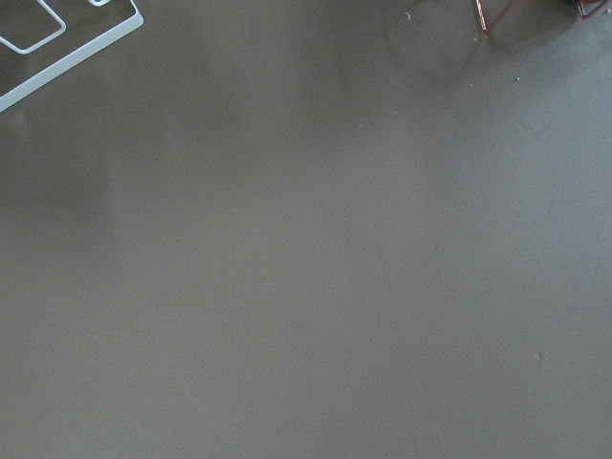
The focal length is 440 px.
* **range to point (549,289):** 359 mm
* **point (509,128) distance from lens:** 368 mm
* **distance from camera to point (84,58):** 368 mm
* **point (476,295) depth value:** 357 mm
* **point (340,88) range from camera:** 369 mm
